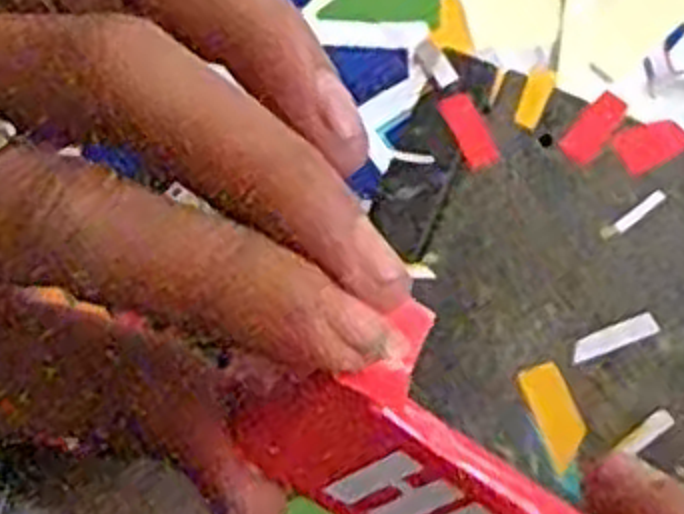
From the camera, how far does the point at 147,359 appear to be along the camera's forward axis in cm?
18.0

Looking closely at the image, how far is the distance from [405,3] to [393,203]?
317mm

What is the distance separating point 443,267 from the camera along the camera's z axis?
1.902 ft

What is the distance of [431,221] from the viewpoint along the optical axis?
1.931 ft

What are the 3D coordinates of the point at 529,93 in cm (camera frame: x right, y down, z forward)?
(9.6, -8.4, 61.4)

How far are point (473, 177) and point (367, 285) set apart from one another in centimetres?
42.7

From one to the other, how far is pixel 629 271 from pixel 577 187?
5.0 cm

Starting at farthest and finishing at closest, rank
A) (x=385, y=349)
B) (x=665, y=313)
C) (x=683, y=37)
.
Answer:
(x=683, y=37) → (x=665, y=313) → (x=385, y=349)

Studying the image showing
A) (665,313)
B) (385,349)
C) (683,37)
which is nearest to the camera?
(385,349)

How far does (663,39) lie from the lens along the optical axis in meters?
0.85

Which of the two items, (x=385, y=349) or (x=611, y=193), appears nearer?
(x=385, y=349)

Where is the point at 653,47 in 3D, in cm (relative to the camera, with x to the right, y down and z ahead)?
(22.1, -14.9, 84.8)

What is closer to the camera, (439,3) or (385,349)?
(385,349)

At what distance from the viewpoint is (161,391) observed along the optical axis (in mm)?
182

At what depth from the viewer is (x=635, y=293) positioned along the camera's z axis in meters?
0.58

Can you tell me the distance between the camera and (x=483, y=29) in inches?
33.54

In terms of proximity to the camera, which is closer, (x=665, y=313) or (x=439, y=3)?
(x=665, y=313)

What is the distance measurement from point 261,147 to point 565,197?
1.435ft

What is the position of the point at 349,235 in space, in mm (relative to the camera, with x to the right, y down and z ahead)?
(1, -3, 177)

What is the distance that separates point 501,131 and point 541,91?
3.2 centimetres

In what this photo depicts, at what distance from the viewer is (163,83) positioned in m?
0.18

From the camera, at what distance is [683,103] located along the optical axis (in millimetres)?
832

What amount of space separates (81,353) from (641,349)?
42.5cm
